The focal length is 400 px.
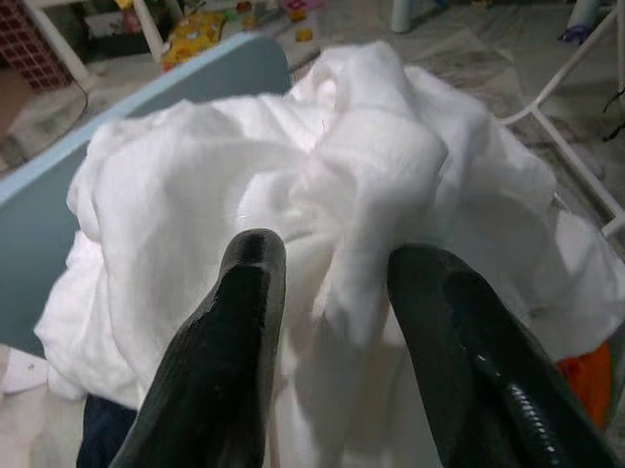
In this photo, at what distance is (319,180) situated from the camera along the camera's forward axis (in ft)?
0.381

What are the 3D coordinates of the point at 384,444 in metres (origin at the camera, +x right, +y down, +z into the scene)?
(0.019, 0.061, 0.114)

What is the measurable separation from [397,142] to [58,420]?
1054 millimetres

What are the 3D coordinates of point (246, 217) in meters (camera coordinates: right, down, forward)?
(-0.023, -0.005, 0.132)

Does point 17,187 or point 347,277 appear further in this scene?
point 17,187

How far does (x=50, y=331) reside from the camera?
0.217 meters

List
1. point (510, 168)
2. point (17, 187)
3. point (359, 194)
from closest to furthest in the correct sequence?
point (359, 194) → point (510, 168) → point (17, 187)

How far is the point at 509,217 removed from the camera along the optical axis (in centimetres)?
16.6

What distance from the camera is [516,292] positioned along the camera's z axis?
17.4 centimetres

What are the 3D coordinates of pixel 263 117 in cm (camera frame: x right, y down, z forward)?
(-2.4, -5.2, 18.0)

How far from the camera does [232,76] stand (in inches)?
14.70

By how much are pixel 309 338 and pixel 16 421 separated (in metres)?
1.084

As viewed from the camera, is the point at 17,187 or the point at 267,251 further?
the point at 17,187

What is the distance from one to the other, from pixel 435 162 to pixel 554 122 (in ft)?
4.436

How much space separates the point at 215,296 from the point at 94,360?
0.151 meters

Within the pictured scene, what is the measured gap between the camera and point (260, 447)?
0.067 m

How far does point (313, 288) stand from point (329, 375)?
23 millimetres

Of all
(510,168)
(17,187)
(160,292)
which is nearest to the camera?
(160,292)

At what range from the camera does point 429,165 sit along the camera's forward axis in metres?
0.102

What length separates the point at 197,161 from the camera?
142 mm

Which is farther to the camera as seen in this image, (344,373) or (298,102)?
(298,102)

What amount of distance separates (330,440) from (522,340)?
64 millimetres

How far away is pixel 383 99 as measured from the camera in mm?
123
